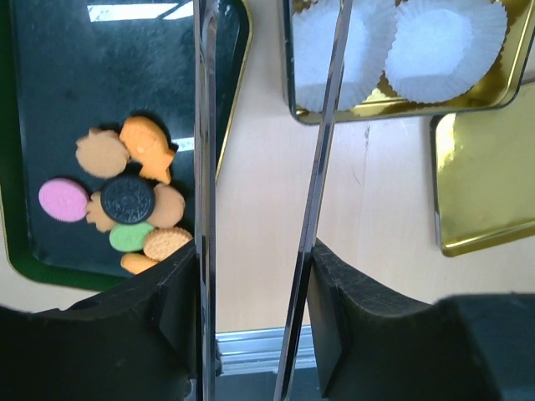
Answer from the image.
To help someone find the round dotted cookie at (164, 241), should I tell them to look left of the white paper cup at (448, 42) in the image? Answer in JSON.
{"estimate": "yes"}

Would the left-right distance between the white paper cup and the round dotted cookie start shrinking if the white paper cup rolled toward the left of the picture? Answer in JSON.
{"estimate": "yes"}

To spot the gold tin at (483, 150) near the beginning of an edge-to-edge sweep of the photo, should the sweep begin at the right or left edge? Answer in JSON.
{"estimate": "right"}

